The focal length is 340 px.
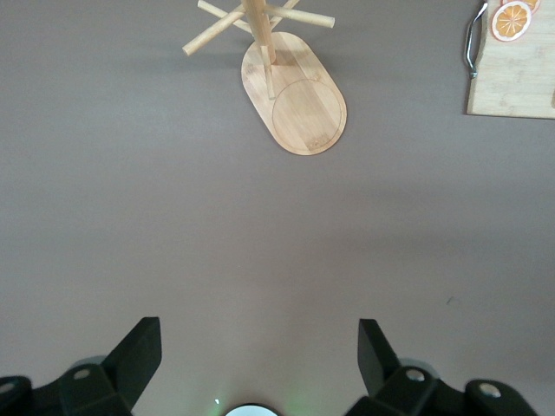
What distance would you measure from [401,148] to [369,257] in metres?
0.21

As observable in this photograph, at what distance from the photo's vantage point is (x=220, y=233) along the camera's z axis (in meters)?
0.64

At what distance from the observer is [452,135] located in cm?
59.3

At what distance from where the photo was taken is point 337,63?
1.887 ft

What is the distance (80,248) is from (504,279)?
2.709 feet

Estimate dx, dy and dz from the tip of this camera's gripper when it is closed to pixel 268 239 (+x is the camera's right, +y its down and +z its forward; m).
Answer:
(-0.012, -0.009, 0.475)

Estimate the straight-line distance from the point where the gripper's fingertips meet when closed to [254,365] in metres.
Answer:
0.59

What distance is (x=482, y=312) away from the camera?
2.152ft

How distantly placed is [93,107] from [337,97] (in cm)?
43.7

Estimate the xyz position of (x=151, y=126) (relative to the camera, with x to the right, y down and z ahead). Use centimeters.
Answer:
(-23.3, -15.3, 60.5)

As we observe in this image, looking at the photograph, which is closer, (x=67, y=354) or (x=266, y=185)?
(x=266, y=185)

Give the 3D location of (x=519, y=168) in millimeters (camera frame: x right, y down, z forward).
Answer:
(432, -78, 601)

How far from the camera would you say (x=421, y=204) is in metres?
0.62

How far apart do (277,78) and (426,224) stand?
1.240 ft

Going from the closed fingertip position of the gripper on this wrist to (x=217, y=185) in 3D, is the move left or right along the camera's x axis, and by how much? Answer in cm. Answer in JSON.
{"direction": "left", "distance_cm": 10.6}

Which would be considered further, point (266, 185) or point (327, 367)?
point (327, 367)

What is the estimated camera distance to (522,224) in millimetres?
621

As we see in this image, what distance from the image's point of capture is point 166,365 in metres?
0.70

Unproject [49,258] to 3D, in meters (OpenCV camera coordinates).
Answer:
(-0.457, 0.093, 0.660)

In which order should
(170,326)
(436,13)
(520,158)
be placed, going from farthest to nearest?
(170,326), (520,158), (436,13)

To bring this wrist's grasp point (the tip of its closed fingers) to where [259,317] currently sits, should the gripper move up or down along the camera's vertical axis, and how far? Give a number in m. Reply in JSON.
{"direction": "down", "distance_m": 0.150}

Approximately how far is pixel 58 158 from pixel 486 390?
722 mm

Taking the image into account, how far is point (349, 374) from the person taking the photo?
691mm

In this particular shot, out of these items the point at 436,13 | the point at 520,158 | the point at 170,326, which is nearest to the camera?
the point at 436,13

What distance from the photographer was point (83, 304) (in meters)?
0.68

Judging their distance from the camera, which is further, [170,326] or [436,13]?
[170,326]

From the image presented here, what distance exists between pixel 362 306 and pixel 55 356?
65.0cm
